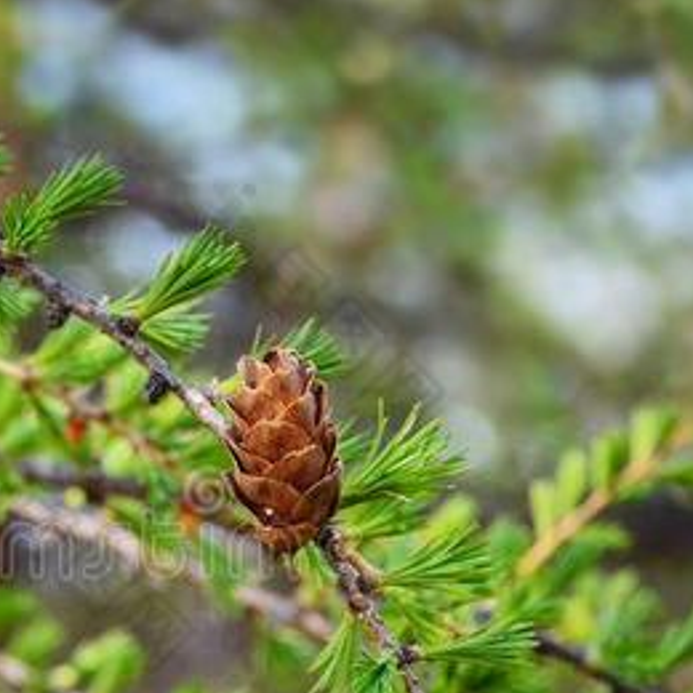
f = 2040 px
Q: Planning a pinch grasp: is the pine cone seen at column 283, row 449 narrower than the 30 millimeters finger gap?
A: yep
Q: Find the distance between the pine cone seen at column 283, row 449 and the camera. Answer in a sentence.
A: From the viewpoint of this photo, the pine cone seen at column 283, row 449 is 295 millimeters away.
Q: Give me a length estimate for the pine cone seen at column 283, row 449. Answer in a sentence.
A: Measured end to end, the pine cone seen at column 283, row 449 is approximately 29 millimeters.
